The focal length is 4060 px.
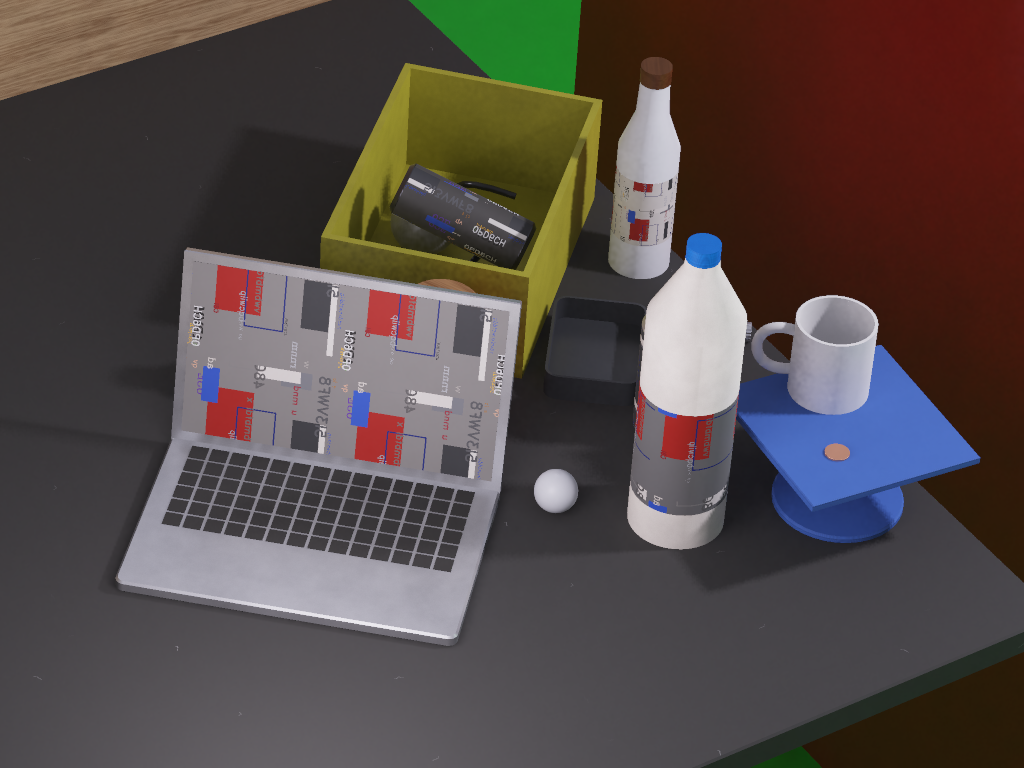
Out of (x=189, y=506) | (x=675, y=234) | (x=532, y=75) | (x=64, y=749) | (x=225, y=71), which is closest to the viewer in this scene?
(x=64, y=749)

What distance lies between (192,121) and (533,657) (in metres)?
0.849

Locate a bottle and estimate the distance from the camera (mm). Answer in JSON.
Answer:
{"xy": [646, 179], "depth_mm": 3878}

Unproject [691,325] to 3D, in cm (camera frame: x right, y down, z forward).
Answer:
(15.5, -5.0, 349.7)

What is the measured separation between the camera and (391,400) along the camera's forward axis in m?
3.657

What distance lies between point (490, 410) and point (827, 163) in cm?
70.7

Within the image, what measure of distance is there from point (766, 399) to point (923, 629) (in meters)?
0.259

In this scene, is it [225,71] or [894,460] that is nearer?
[894,460]

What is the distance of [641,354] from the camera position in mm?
3716

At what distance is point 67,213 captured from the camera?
3986mm

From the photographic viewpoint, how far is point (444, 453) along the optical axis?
3.670 m

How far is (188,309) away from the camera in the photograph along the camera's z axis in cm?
365.5

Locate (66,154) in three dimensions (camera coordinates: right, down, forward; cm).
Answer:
(-44.6, -23.0, 406.2)

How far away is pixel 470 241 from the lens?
3.838m

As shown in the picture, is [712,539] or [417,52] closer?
[712,539]

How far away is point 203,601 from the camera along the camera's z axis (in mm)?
3550

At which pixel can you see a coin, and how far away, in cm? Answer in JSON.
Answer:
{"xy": [837, 452], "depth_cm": 361.6}

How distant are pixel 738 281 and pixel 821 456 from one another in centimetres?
84.1

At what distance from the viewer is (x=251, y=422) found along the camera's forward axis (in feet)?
12.106
